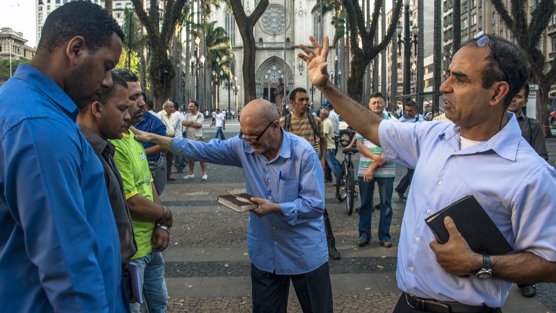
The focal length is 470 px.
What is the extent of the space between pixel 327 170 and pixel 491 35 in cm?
946

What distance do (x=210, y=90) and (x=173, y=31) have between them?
44.4 m

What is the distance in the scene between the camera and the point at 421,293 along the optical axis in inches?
80.6

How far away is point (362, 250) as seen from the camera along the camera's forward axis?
5930 mm

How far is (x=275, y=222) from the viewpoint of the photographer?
9.71ft

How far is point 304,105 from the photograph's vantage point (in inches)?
288

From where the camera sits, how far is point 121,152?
110 inches

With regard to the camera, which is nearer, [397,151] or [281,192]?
[397,151]

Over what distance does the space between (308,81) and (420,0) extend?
159 ft

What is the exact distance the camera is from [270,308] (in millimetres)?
2963

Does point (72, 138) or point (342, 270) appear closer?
point (72, 138)

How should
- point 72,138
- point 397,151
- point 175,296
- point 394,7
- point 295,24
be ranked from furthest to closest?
point 295,24, point 394,7, point 175,296, point 397,151, point 72,138

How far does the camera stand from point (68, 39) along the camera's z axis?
5.06 ft

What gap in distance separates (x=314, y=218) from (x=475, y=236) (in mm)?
1238

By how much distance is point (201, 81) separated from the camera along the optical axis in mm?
59312

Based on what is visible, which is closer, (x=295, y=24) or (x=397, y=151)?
(x=397, y=151)

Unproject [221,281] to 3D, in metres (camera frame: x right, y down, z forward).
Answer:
(-0.58, 1.28, 4.79)

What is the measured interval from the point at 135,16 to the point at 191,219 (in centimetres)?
3605

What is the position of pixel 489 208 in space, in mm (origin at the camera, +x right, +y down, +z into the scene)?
(848, 207, 1883)

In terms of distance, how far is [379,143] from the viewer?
7.77 ft

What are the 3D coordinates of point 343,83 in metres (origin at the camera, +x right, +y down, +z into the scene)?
(5.82, -6.44, 41.62)

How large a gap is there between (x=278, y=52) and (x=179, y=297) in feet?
245

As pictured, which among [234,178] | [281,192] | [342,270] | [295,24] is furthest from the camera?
[295,24]
